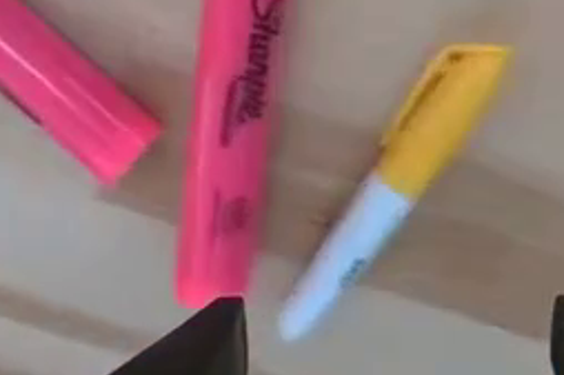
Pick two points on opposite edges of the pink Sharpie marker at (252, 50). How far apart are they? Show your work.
Physical size ≈ 1.6 cm
Edge pixels: (201, 45), (281, 53)
Apparent size = sqrt((281 - 201)^2 + (53 - 45)^2) = 80 px
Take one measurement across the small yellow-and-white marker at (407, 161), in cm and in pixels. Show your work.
Physical size ≈ 8.5 cm
Edge pixels: (288, 341), (485, 45)
Apparent size = sqrt((485 - 288)^2 + (341 - 45)^2) = 356 px
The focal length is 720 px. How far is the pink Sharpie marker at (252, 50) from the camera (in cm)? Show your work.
Depth = focal length * physical size / apparent size = 720 * 1.6 / 80 = 14.4 cm
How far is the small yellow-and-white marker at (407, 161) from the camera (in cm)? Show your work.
Depth = focal length * physical size / apparent size = 720 * 8.5 / 356 = 17.2 cm
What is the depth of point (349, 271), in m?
0.169
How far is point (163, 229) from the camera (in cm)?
17.8
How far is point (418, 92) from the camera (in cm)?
15.5
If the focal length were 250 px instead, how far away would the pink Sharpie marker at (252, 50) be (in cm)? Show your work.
Depth = focal length * physical size / apparent size = 250 * 1.6 / 80 = 5.0 cm
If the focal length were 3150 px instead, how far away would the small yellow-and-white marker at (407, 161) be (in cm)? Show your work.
Depth = focal length * physical size / apparent size = 3150 * 8.5 / 356 = 75.2 cm
